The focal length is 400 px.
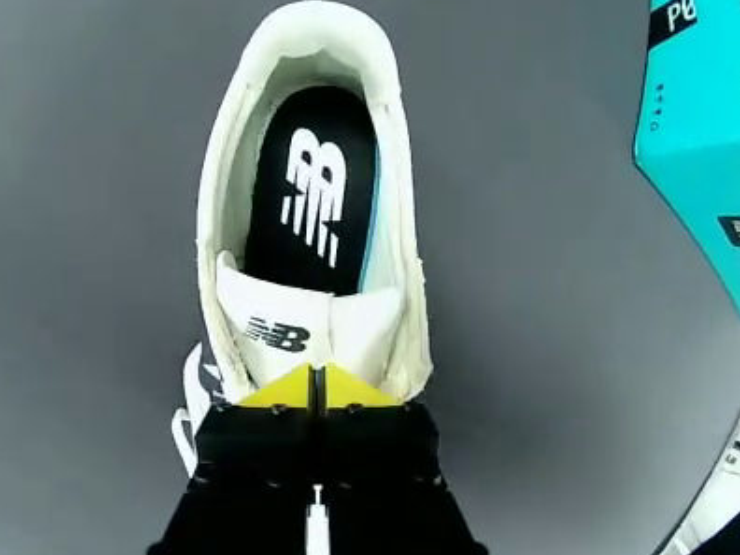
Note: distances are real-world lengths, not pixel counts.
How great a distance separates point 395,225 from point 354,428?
70mm

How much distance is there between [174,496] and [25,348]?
142 mm

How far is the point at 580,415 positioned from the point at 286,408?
0.969 ft

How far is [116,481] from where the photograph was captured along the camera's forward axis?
0.21 meters

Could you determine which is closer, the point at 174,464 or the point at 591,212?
the point at 174,464

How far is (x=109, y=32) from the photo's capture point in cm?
16.7

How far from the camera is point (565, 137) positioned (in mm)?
247

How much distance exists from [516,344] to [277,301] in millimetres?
196

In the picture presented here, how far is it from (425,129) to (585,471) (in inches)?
13.36

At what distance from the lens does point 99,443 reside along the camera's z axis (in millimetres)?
201

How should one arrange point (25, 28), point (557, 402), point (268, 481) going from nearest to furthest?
point (268, 481)
point (25, 28)
point (557, 402)

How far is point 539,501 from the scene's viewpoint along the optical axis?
29.3 centimetres

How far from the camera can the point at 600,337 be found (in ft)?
0.91

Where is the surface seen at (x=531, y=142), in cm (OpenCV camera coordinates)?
(11.3, -8.7, 24.0)

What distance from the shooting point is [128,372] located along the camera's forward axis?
200 millimetres

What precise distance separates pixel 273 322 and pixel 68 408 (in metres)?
0.20

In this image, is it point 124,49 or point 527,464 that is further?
point 527,464

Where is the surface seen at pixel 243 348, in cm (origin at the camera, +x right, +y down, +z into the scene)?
(-3.9, 2.3, 11.9)

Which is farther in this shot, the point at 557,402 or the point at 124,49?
the point at 557,402

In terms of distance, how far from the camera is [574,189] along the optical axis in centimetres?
25.4

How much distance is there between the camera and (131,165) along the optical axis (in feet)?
0.61

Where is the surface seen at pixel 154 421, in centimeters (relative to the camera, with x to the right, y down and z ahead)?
(-13.0, 9.5, 20.8)

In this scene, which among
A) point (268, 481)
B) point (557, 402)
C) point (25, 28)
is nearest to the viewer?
point (268, 481)
